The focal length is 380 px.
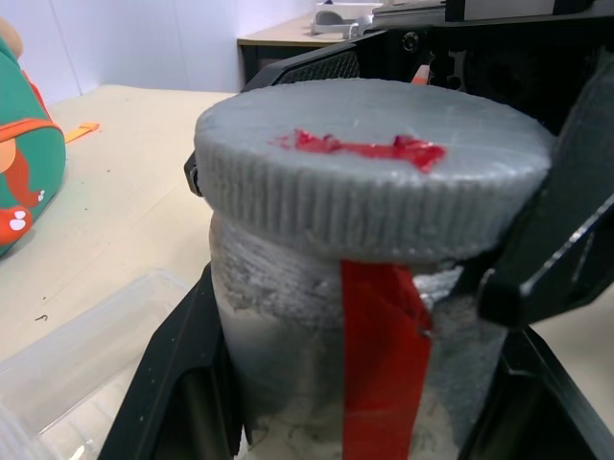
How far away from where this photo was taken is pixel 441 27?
9.6 cm

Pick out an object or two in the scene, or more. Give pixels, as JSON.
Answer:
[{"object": "clear box", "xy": [86, 349]}, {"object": "jar", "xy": [288, 382]}]

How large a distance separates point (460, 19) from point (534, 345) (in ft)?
0.269

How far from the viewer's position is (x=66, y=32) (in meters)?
0.643

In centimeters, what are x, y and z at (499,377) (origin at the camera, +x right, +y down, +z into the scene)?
(3.1, 2.4, 6.1)

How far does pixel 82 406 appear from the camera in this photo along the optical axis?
19.9 cm

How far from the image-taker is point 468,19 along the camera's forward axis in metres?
0.096

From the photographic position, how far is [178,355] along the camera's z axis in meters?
0.060

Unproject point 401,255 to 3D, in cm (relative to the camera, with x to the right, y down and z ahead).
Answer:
(1.3, 0.3, 5.3)

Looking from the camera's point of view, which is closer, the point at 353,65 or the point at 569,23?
the point at 569,23

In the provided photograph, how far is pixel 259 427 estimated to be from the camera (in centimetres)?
6.5

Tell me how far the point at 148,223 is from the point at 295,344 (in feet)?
1.080

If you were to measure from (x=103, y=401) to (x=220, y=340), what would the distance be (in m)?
0.184

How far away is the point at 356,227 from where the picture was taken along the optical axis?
0.051 metres

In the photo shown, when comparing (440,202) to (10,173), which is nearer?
(440,202)

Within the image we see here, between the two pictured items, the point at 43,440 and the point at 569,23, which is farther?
the point at 43,440

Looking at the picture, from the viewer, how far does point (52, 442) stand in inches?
7.23

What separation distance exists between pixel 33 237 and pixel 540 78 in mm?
393
